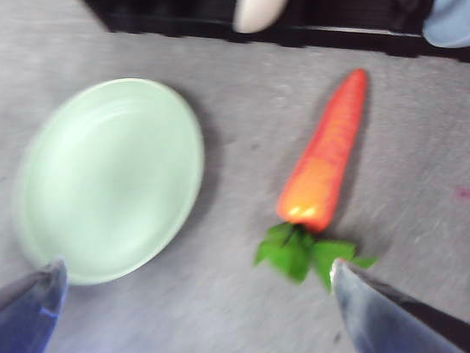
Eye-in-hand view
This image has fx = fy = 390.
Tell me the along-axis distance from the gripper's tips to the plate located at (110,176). about 25.4 cm
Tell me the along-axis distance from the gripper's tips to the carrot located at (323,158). about 16.1 cm
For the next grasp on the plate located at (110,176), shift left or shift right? left
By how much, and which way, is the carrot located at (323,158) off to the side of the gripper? right by 9.0 cm
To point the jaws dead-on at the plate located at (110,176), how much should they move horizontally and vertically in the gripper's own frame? left by 9.2 cm, down by 5.0 cm
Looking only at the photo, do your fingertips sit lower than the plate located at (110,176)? yes
